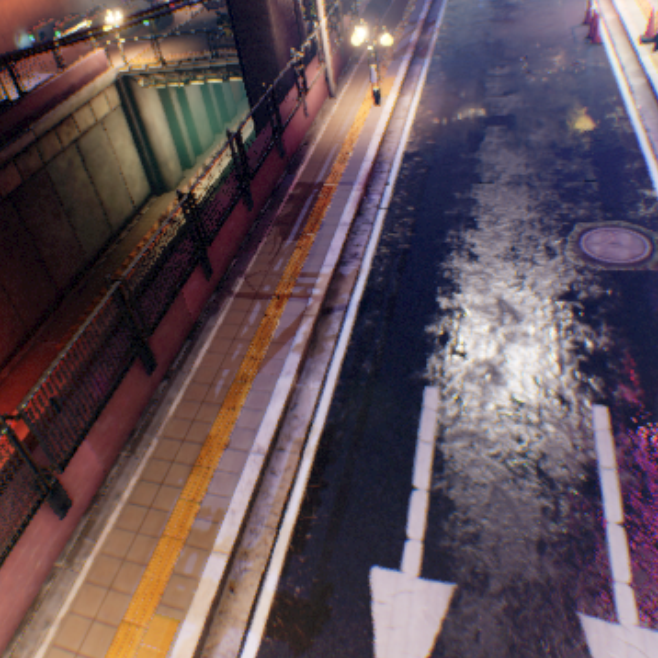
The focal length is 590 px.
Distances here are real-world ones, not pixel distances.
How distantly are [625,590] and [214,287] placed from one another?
739cm

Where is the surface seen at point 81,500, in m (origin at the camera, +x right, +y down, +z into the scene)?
(-3.28, 2.19, 7.81)

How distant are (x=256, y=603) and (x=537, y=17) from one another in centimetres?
2089

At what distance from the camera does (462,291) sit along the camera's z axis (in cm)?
1045

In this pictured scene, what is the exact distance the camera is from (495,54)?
1832 cm

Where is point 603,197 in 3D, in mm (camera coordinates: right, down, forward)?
(5248, -2656, 11874)

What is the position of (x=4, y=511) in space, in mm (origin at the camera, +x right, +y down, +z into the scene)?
(-3818, 2094, 6875)

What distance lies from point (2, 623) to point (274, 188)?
9770 millimetres

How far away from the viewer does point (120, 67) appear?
23.2 meters

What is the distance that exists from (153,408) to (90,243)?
53.3ft

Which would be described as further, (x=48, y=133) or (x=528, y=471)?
(x=48, y=133)

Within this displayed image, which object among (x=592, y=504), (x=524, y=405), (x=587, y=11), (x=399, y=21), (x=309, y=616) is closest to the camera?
(x=309, y=616)

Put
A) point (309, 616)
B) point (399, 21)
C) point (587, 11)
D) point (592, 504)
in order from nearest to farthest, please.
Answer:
point (309, 616) → point (592, 504) → point (587, 11) → point (399, 21)

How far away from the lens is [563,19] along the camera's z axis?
1969 cm

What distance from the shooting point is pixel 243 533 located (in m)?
7.71

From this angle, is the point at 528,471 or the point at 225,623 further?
the point at 528,471

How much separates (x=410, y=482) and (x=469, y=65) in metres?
14.6

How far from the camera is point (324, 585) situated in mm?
7211

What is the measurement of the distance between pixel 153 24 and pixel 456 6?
14.2m

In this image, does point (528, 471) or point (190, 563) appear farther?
point (528, 471)

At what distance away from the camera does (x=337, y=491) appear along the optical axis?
802 centimetres

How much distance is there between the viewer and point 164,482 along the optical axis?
26.7 ft

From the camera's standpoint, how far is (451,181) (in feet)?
43.1
